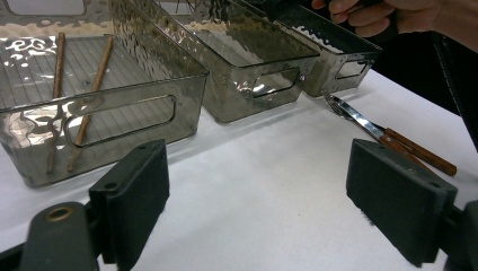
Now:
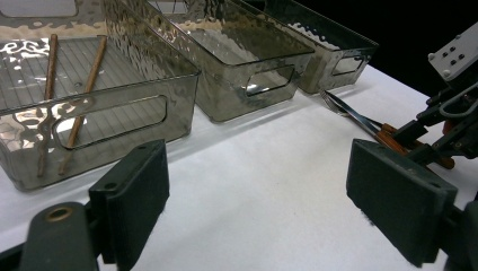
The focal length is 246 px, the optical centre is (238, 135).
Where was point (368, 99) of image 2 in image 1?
[370, 103]
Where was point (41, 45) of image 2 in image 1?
[48, 43]
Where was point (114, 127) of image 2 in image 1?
[121, 125]
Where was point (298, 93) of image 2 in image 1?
[302, 95]
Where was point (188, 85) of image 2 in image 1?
[196, 85]
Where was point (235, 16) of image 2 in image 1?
[240, 18]
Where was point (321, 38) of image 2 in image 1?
[325, 42]
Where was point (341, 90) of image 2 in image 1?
[344, 94]
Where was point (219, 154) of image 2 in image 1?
[224, 154]
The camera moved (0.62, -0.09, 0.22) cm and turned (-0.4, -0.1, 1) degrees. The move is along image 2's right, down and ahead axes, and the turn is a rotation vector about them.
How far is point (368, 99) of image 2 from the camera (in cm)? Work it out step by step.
Same point in image 1: (370, 103)
Lens distortion: small
Corrected for the turn = (370, 103) rotated by (0.4, 0.1, -1) degrees = (370, 99)
Parallax in x = 370 − 368 = 2 px, too small to triangulate
Depth ≈ 42.6 cm
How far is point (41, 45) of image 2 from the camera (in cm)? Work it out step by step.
Same point in image 1: (48, 43)
Lens distortion: small
Corrected for the turn = (48, 43) rotated by (0.4, 0.1, -1) degrees = (47, 44)
Parallax in x = 47 − 41 = 6 px, too small to triangulate
Depth ≈ 32.4 cm
